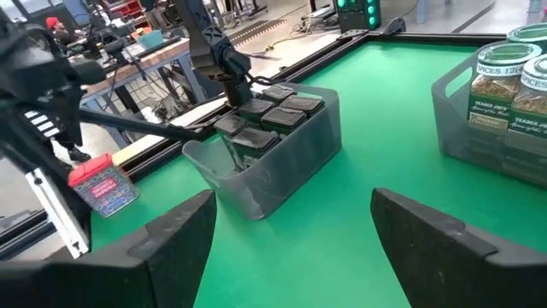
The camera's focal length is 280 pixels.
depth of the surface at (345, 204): 31.9 cm
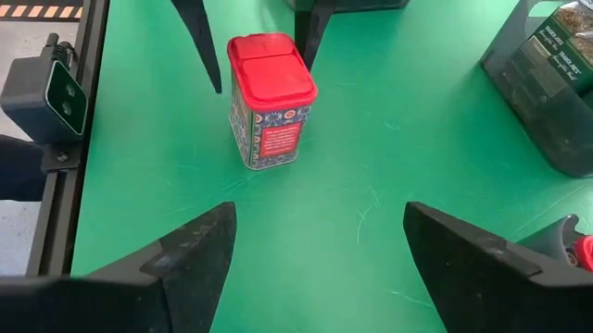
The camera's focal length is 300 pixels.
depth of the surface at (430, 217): 9.1 cm
